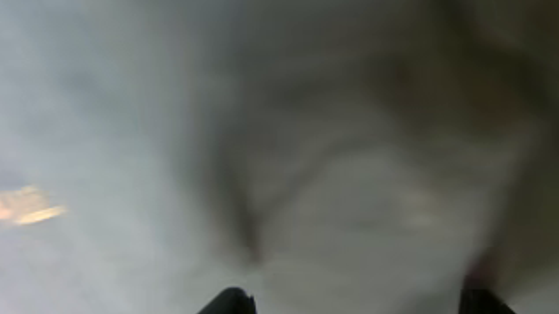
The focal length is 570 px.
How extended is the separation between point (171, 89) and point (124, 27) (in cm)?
1.2

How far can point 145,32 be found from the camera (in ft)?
0.29

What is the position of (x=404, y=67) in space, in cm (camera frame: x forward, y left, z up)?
(8.5, -1.9, 1.4)

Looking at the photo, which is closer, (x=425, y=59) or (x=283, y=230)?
(x=425, y=59)

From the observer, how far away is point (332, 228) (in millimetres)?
105

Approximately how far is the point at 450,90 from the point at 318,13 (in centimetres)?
2.3

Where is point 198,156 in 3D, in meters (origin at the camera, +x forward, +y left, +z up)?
(0.103, 0.014, 0.000)

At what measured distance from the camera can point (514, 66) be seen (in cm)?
8.0

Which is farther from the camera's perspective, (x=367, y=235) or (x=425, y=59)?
(x=367, y=235)

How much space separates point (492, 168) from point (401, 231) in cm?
2.1

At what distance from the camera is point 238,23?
86 mm

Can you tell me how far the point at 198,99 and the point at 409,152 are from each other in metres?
0.04

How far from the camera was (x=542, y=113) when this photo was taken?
3.25 inches

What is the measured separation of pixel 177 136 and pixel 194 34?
0.067 feet

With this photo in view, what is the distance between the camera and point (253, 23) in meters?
0.09

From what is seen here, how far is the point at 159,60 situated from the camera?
92 millimetres

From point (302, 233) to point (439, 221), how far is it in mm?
25

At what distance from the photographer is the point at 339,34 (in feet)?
0.28

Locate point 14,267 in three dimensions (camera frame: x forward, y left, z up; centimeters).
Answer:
(13.3, 5.6, -2.3)

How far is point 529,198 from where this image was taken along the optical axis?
0.09 meters
